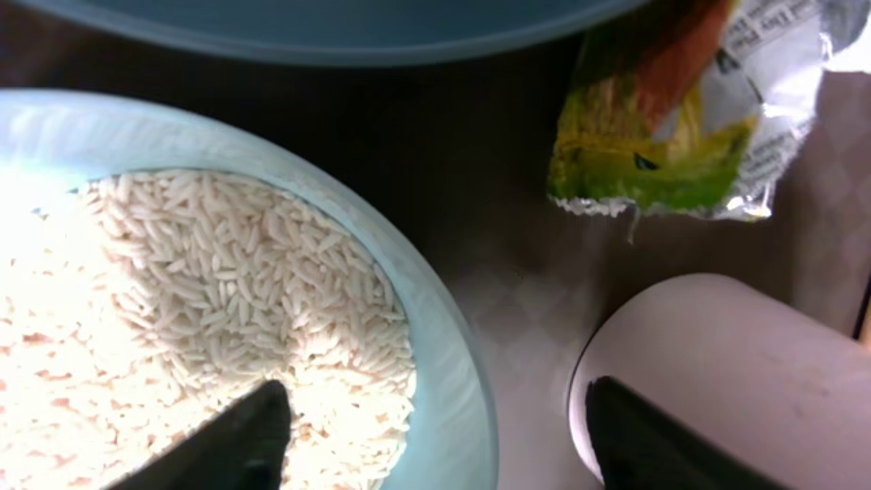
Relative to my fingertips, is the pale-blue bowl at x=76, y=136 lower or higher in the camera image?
In the camera image, the pale-blue bowl at x=76, y=136 appears higher than the fingertips.

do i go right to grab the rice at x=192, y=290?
no

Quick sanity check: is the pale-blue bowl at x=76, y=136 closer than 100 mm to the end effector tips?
yes

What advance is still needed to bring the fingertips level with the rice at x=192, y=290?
Around 0.007 m to go.

